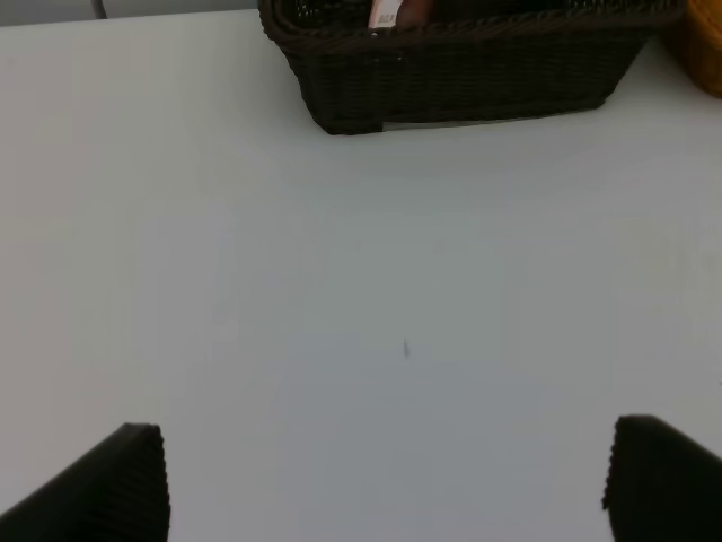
Estimate how far from the lens point (61, 408) is. Roughly is fine. Reply in plain English.
Its depth is about 0.41 m.
How far into the scene is the dark basket @ (463, 79), counting from the camera? Roughly is fine. Reply in plain English.
0.51 m or so.
Give the depth of point (199, 517) relative to the camera. Roughly is fine. Reply in plain English.
It's roughly 0.38 m from the lens.
camera to point (346, 342) distance pls
Roughly is fine. Reply in plain English.
Point (346, 342) sits about 0.44 m away.
distance camera point (260, 333)
Roughly is fine. Reply in plain English.
That's 0.44 m.
Estimate the real-world distance between point (389, 414) and the dark basket @ (463, 79). Roughly is fine. Reply in plain English.
About 0.26 m, straight-line.
